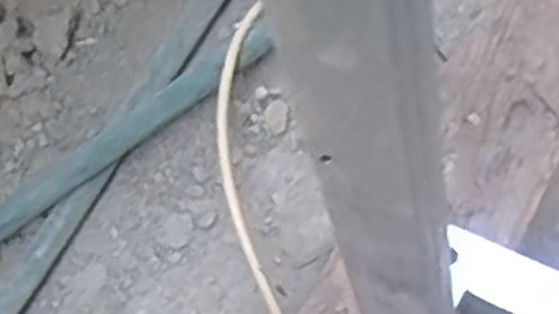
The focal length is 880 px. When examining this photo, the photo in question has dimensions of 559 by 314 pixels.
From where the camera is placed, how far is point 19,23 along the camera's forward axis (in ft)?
2.03

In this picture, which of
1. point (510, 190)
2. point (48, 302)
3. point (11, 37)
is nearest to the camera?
point (510, 190)

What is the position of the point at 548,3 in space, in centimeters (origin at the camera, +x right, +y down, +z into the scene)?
(16.6, -9.5, 54.2)

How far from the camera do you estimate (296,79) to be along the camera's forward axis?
1.968 feet

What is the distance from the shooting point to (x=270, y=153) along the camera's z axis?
583 mm

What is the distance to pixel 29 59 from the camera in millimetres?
609

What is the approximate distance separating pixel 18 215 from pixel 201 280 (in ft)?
0.39

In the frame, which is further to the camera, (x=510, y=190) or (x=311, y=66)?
(x=311, y=66)

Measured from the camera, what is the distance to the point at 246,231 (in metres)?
0.56

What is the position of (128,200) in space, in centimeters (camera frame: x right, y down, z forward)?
(-9.7, 2.8, 56.9)

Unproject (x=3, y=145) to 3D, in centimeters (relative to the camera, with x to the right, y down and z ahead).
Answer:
(-18.2, -0.7, 58.8)

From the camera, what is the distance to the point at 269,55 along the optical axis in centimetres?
60.4

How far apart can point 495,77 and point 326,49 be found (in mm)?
127

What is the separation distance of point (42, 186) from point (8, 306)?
0.247 ft

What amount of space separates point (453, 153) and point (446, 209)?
36mm

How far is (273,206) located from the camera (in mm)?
567

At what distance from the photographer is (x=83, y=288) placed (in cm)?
55.9

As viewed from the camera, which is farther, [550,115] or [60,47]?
[60,47]

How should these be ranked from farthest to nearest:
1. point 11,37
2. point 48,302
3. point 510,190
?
point 11,37
point 48,302
point 510,190

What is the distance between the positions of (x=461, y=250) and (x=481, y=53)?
0.504 feet

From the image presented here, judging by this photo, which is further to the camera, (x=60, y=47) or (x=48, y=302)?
(x=60, y=47)

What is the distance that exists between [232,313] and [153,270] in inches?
2.27

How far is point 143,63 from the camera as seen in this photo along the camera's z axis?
0.60 metres
